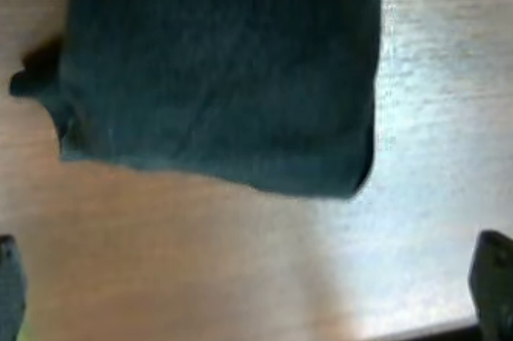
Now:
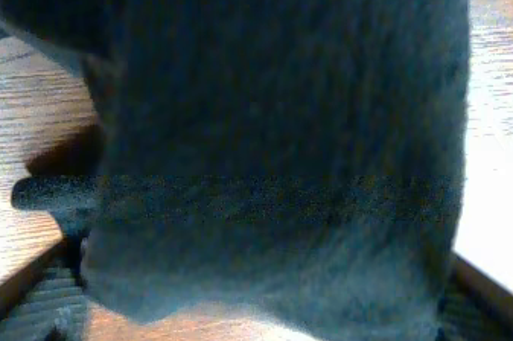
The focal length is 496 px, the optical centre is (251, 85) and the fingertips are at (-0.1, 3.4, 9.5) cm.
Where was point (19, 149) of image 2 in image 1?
[15, 47]
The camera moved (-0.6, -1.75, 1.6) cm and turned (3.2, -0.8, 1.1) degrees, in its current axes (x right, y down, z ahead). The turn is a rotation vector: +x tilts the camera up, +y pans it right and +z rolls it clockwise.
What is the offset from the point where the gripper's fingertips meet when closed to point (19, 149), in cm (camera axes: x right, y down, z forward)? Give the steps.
Same point in image 1: (15, 47)
Lens distortion: small
With the camera's turn undone = (15, 47) rotated by (-3.2, 0.8, -1.1) degrees = (24, 79)
Disparity in y = 79 − 149 = -70 px
Pixels from centre = 79 − 85 = -6 px
Depth = (focal length × move down − pixels from centre × move ahead) ÷ disparity = (496 × (-1.75) − (-6) × 1.6) ÷ (-70) = (-868 − (-9.6)) ÷ (-70) = -858.4 ÷ (-70) = 12.3 cm
Right of the camera = (x − centre x) × depth ÷ focal length = (19 − 251) × 12.3 ÷ 496 = -5.8 cm
Down from the camera = (y − centre y) × depth ÷ focal length = (149 − 85) × 12.3 ÷ 496 = 1.6 cm
From the fingertips = (right, down, depth) − fingertips = (-5.8, 1.6, 12.3) − (-0.1, 3.4, 9.5) = (-5.7, -1.8, 2.8) cm
If I closed now, would that point be between the fingertips? no
